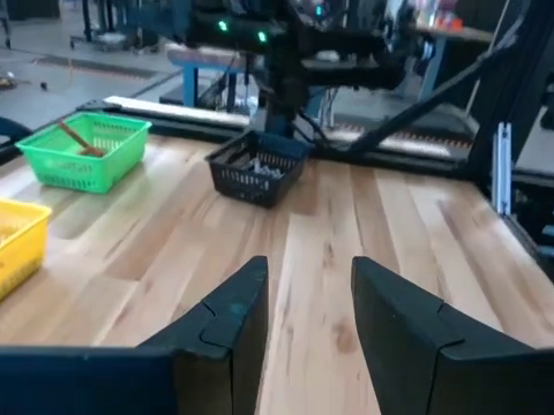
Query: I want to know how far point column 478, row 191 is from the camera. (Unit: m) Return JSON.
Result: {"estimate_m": 0.641}
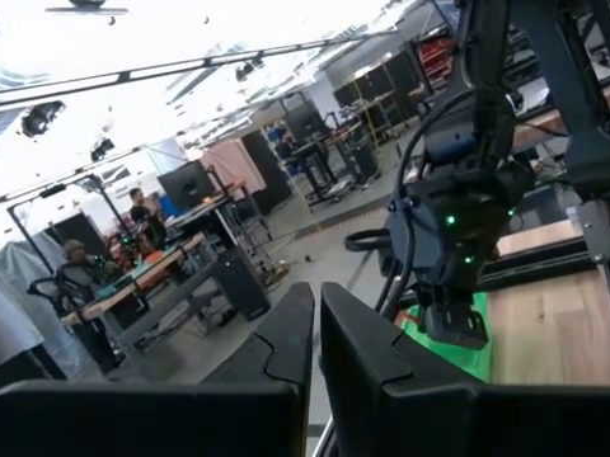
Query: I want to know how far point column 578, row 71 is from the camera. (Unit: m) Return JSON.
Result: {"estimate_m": 0.504}
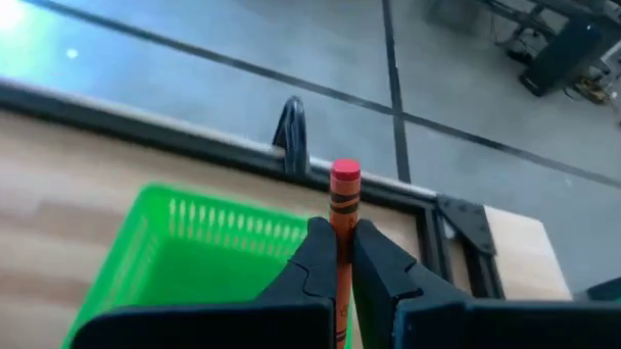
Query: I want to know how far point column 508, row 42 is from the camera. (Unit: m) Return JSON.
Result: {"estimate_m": 3.164}
